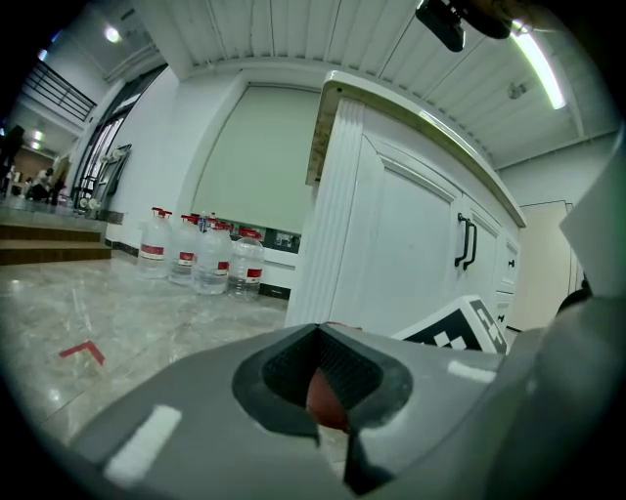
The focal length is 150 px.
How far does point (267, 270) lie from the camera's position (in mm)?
1126

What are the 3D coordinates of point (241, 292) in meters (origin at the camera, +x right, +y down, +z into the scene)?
(-0.495, 0.285, 0.923)

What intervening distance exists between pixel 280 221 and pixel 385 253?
4.089ft

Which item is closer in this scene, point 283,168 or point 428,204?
point 428,204

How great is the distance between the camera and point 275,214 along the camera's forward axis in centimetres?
135.2

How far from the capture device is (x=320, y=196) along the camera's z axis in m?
0.205

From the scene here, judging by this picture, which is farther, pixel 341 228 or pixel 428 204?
pixel 428 204

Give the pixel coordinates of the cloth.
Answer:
[322,402]

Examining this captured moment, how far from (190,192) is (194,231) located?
664mm

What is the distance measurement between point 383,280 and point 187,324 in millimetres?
806

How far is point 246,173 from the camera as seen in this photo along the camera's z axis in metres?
1.319

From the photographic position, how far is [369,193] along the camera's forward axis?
0.216 m

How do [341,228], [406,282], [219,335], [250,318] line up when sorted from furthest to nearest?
[250,318]
[219,335]
[406,282]
[341,228]

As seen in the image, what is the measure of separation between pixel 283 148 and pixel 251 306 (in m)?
1.516

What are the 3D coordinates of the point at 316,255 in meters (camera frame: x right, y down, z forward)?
(0.003, 0.007, 0.205)

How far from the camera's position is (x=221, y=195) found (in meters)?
1.295

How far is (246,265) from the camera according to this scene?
0.942m

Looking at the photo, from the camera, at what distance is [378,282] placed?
0.223 m

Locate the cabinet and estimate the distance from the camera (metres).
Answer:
(391, 234), 0.227 metres
